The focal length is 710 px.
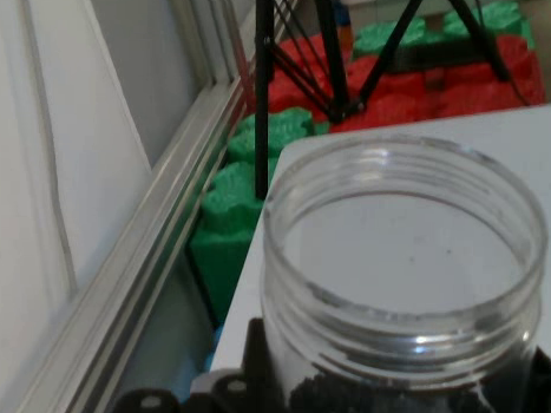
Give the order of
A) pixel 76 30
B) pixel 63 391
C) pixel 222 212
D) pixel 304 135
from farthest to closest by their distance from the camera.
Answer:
pixel 304 135 > pixel 222 212 > pixel 76 30 > pixel 63 391

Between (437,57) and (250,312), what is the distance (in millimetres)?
616

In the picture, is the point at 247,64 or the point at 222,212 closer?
the point at 222,212

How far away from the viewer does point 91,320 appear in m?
0.684

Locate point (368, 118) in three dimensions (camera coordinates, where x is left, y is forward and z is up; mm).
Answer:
(-126, 978, 119)

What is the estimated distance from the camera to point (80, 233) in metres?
0.785

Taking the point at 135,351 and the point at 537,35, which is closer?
the point at 135,351

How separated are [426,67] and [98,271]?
58.8 cm

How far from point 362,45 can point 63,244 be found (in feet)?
2.204

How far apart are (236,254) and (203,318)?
245mm

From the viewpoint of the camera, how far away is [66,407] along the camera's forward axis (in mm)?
591

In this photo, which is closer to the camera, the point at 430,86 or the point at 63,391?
the point at 63,391

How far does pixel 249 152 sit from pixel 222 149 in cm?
4.9

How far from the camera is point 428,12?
127.2 centimetres

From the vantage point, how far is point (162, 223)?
0.805 metres

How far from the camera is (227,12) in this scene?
1106mm

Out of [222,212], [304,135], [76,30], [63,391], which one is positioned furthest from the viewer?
[304,135]

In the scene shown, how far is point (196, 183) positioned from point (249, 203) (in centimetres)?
8.1

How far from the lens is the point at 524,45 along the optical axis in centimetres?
105.5

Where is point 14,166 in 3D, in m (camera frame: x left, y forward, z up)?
(0.253, 0.689, 0.038)

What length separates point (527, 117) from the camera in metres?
0.785

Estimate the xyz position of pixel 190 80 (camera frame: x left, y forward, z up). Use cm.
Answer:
(13.3, 112.1, 19.7)

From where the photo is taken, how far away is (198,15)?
1095 millimetres
